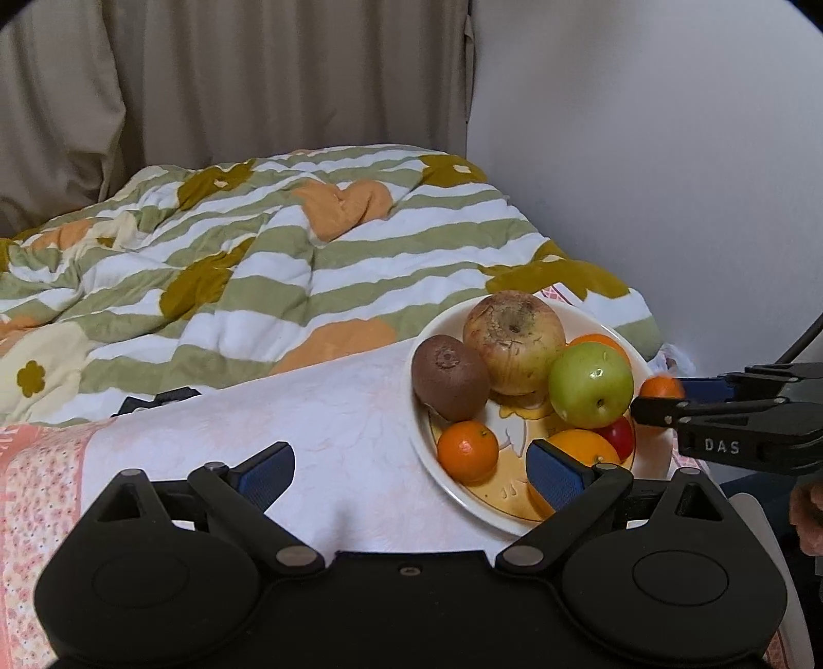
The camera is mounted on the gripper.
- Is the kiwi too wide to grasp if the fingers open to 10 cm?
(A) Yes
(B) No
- B
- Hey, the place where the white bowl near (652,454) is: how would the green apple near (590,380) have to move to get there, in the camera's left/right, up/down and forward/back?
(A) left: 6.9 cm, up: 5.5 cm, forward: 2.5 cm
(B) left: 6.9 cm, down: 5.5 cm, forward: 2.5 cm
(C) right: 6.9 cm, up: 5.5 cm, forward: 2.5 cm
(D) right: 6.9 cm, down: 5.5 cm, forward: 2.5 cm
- D
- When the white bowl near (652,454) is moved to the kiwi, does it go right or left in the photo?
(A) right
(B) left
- B
